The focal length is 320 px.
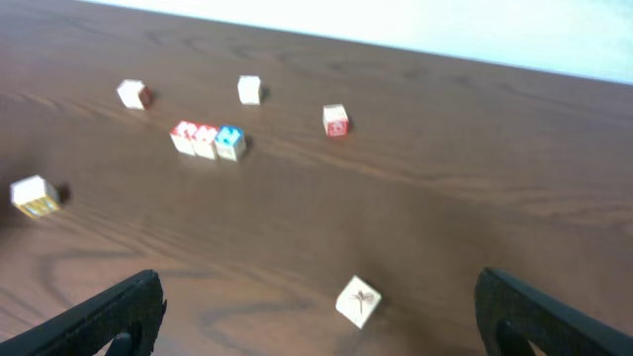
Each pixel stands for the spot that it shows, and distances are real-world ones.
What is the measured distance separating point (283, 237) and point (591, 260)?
34.7cm

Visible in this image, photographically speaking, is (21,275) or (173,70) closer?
(21,275)

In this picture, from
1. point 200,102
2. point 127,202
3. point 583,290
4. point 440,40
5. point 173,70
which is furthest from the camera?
point 440,40

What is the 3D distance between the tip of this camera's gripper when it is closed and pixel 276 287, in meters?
0.254

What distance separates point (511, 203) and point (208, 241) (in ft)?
1.231

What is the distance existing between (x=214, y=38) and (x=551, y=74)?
0.657m

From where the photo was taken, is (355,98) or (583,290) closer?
(583,290)

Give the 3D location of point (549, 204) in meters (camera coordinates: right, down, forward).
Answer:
(0.300, 0.035, 0.404)

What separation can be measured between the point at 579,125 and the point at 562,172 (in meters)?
0.126

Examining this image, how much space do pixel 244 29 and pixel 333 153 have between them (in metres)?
0.401

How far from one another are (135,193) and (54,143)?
170mm

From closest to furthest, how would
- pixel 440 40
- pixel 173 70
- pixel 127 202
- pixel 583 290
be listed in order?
pixel 583 290, pixel 127 202, pixel 173 70, pixel 440 40

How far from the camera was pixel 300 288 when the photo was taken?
0.332 meters

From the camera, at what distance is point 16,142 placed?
1.500 feet

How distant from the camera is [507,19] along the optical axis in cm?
56.4

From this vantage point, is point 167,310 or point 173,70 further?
point 173,70

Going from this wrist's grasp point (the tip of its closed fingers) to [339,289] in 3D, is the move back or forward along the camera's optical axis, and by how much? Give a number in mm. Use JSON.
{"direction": "forward", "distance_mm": 237}

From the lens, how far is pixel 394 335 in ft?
1.000

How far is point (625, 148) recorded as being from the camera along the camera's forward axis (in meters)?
0.470

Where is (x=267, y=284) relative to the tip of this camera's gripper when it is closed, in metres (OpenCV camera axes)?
(-0.048, 0.078, 0.239)

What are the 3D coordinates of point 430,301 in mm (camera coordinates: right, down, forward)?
(119, 127, 325)

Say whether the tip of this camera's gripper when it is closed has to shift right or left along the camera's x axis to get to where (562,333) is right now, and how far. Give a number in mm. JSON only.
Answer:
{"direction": "right", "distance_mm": 49}

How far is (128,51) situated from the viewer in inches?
24.28

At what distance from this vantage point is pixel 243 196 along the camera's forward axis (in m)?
0.405

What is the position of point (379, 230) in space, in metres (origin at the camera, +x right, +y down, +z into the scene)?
(0.077, 0.064, 0.376)

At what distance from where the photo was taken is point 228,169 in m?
0.432

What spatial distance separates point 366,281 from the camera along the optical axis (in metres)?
0.338
